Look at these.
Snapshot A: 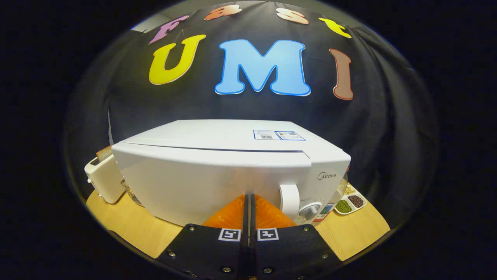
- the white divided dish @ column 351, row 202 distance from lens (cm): 28.8
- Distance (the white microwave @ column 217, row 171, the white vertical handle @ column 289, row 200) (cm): 8.3
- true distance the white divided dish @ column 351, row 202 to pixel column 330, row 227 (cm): 14.2
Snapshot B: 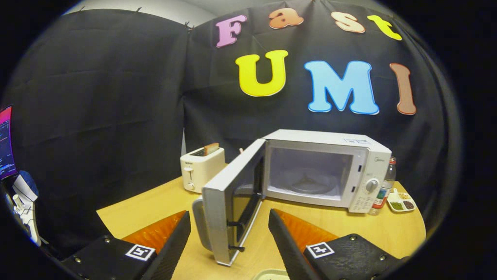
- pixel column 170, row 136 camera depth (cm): 96.8
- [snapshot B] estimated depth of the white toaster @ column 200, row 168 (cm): 55.8
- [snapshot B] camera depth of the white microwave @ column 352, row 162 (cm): 38.9
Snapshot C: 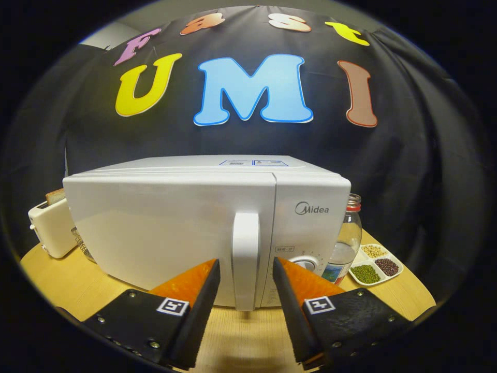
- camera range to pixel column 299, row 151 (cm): 46.2
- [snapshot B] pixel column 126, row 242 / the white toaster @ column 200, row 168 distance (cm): 51.6
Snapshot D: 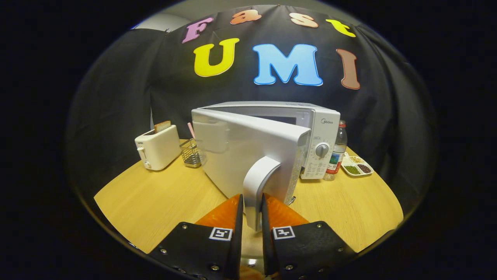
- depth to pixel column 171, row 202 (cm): 28.2
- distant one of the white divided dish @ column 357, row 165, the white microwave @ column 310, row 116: white divided dish
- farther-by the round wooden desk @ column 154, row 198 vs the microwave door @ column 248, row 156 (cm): 12.2
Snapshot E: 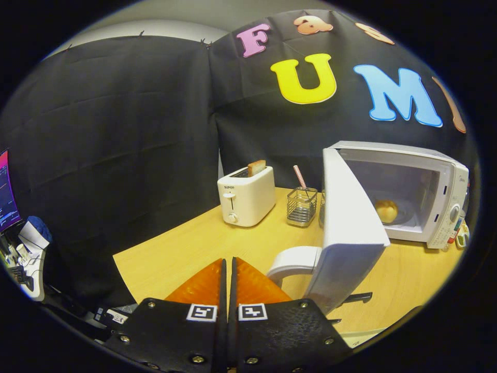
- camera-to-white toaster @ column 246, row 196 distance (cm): 47.1
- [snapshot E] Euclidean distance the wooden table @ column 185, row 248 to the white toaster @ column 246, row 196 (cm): 24.9
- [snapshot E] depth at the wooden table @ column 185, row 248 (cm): 43.0
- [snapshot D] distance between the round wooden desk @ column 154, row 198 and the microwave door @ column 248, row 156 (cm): 37.5
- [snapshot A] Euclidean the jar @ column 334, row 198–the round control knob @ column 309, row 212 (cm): 7.3
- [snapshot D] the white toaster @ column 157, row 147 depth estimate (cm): 40.9
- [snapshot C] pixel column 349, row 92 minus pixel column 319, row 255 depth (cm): 23.2
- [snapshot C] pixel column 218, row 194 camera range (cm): 13.2
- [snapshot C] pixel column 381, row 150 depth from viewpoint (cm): 42.4
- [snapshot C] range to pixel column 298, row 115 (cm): 43.2
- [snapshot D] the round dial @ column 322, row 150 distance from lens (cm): 30.3
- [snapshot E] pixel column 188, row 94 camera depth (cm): 77.2
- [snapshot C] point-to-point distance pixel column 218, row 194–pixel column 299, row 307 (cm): 10.8
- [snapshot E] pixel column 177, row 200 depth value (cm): 83.4
